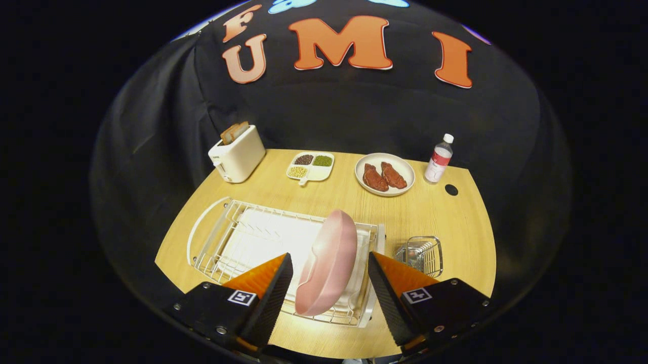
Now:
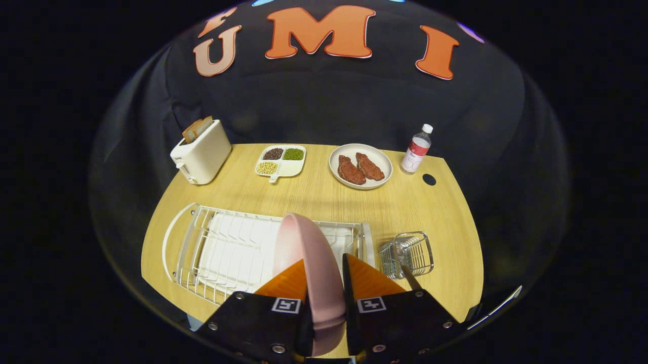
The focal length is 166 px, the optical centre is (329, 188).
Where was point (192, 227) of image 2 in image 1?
[222, 218]
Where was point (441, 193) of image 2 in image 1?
[462, 203]
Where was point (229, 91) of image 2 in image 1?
[263, 100]
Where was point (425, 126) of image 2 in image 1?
[446, 136]
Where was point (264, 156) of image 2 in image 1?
[295, 162]
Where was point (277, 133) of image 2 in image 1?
[307, 141]
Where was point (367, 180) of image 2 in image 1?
[390, 187]
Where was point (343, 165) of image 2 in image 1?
[368, 172]
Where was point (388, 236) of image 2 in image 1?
[405, 241]
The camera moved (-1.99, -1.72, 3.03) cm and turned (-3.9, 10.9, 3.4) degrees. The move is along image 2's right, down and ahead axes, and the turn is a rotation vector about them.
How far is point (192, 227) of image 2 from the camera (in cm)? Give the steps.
Match in image 1: (222, 218)
Lens distortion: too large to triangulate
Depth ≈ 27.0 cm
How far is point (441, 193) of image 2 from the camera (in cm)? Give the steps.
Match in image 1: (462, 203)
Lens distortion: too large to triangulate
Depth ≈ 42.8 cm
